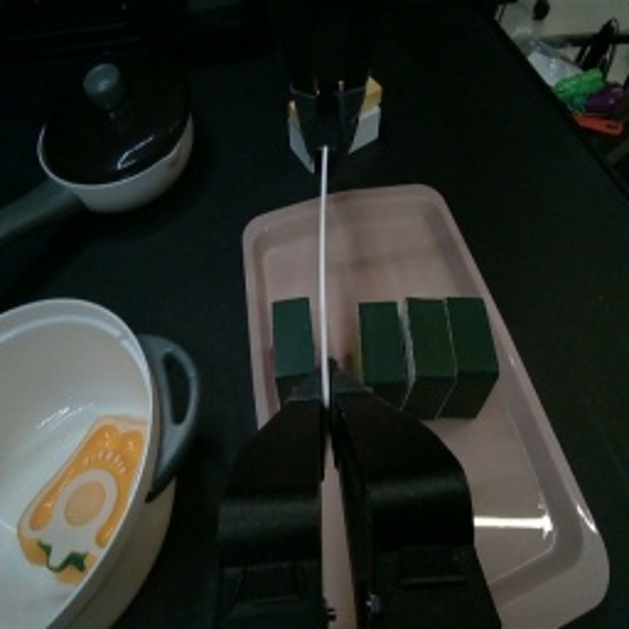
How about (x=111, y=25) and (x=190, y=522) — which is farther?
(x=111, y=25)

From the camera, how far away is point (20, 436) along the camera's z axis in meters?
0.23

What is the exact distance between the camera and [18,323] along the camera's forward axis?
216mm

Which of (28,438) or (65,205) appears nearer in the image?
(28,438)

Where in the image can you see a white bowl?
(87, 369)

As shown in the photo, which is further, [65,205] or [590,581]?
[65,205]

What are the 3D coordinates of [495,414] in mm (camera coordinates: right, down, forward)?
(111, 45, 236)

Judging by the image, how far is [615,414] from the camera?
0.23m

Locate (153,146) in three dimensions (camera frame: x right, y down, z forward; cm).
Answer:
(-12.9, -10.2, 30.5)

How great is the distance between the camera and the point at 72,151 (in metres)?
0.30

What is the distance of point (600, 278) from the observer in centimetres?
28.1

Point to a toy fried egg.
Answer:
(87, 492)

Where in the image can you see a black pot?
(109, 124)

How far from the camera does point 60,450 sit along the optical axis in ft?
0.76

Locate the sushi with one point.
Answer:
(431, 340)

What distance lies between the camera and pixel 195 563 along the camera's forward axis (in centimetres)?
20.8

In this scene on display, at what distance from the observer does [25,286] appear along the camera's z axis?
30.5 centimetres

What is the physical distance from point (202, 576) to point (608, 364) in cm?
26.8

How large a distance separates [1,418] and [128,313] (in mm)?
91

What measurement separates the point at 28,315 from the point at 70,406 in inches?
1.94

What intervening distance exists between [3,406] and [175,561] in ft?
0.41
